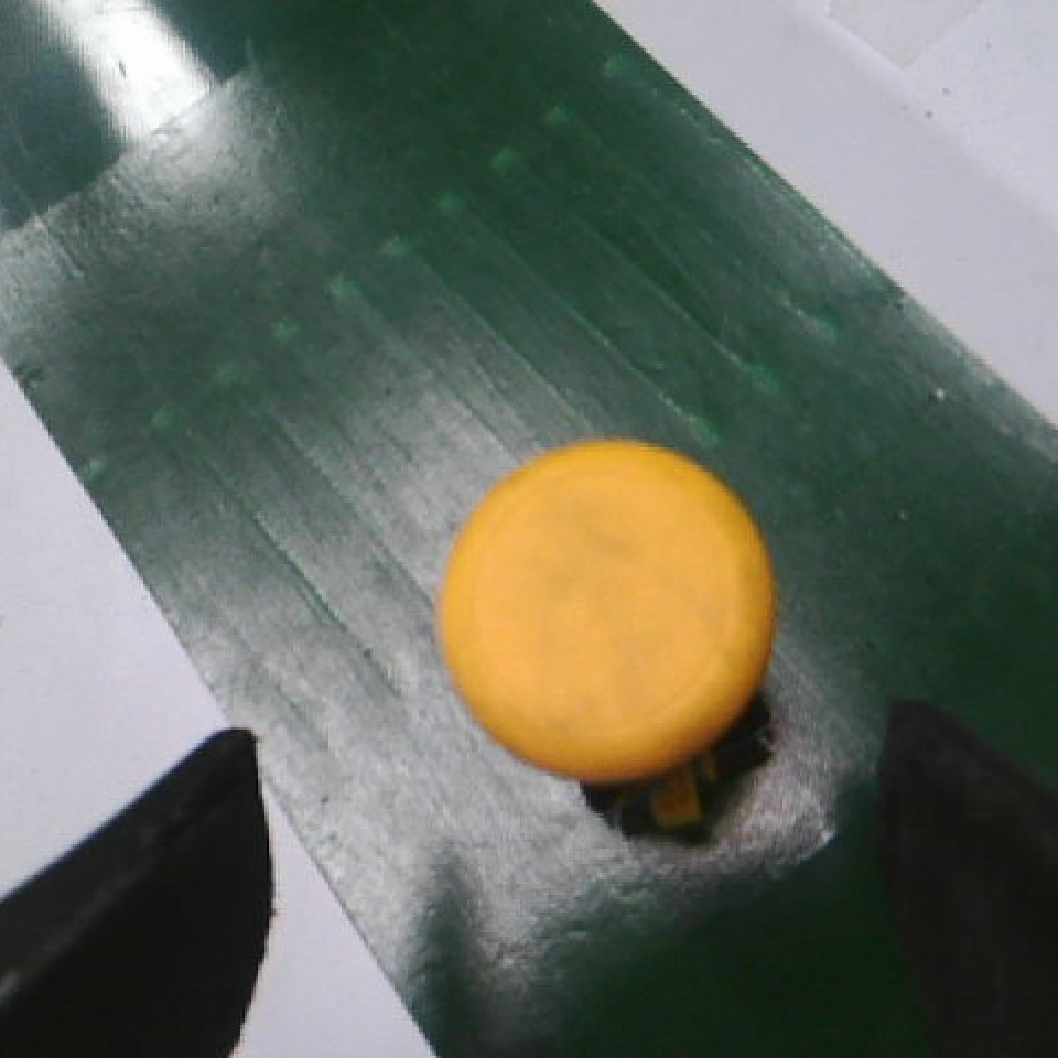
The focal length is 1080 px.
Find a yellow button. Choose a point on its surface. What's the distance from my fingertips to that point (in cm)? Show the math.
Where the fingertips would meet: at (590, 801), depth ≈ 11.7 cm
Yellow button: at (605, 616), depth ≈ 12.6 cm
Ahead = object depth − fingertip depth = 12.6 − 11.7 = 0.9 cm
Right of the fingertips ≈ 0.2 cm
Down from the fingertips ≈ -1.9 cm
Total distance = √(ahead² + right² + down²) = √(0.9² + 0.2² + (-1.9)²) = 2.1 cm
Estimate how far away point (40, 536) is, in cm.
30.0
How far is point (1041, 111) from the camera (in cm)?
29.6
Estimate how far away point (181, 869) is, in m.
0.093
